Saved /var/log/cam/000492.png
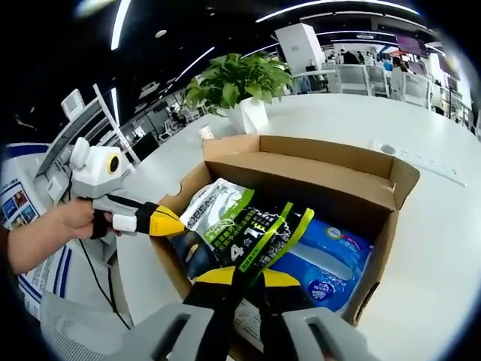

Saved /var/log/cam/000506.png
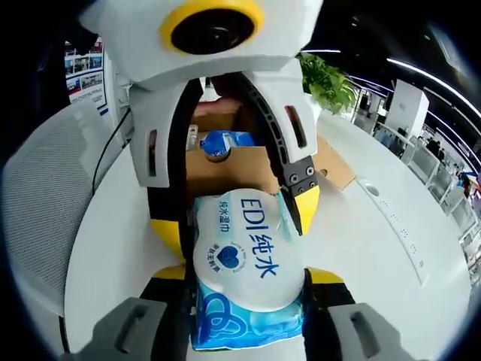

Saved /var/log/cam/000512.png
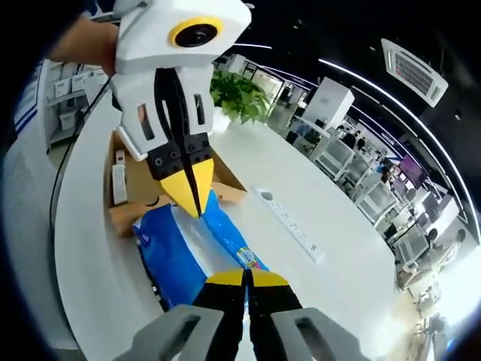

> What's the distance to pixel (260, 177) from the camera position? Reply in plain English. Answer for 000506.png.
Maybe 18.4 cm.
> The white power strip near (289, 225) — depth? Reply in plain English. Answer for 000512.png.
Looks like 43.6 cm.
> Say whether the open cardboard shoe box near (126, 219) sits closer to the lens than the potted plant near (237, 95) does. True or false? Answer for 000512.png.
True.
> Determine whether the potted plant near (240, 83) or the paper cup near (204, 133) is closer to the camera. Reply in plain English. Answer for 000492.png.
Looks like the potted plant.
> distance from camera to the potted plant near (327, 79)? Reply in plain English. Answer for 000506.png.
41.4 cm from the camera.
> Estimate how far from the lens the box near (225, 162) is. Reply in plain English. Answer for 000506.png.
Roughly 16.2 cm.
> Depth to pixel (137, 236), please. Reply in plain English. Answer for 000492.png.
About 35.6 cm from the camera.
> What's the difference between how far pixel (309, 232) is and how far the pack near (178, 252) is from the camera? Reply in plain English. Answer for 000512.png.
33.0 cm.
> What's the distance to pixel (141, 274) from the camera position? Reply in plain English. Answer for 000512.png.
Pixel (141, 274) sits about 20.1 cm away.
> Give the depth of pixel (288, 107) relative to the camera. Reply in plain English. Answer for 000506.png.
It's roughly 7.9 cm from the lens.
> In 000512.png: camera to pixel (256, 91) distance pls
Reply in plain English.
Approximately 57.5 cm.
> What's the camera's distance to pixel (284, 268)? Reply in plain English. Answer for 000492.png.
12.4 cm.
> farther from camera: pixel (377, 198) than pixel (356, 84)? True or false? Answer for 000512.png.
False.
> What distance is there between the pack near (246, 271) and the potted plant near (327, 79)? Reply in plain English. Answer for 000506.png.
About 64.2 cm apart.
